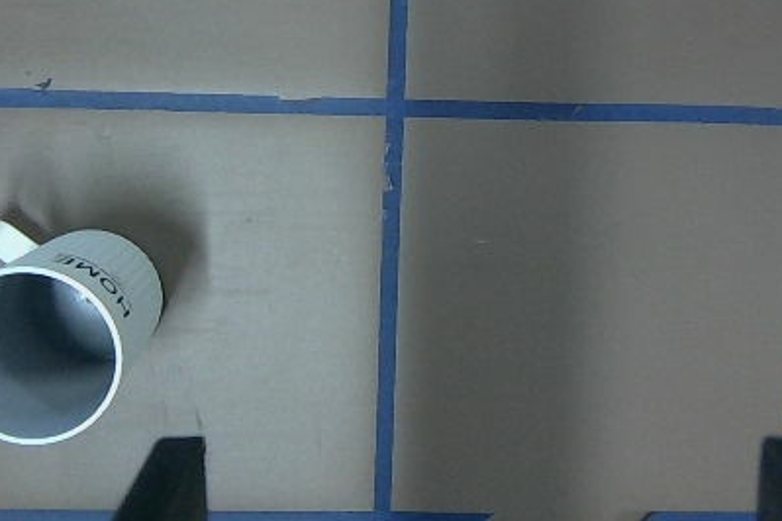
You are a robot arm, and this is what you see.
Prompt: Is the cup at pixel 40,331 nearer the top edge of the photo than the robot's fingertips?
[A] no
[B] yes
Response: [B]

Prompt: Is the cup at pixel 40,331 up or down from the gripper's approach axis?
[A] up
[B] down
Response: [B]

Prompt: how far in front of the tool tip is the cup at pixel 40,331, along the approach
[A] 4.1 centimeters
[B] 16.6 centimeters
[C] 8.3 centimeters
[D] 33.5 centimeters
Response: [D]

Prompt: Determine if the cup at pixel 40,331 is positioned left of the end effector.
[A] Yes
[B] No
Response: [A]

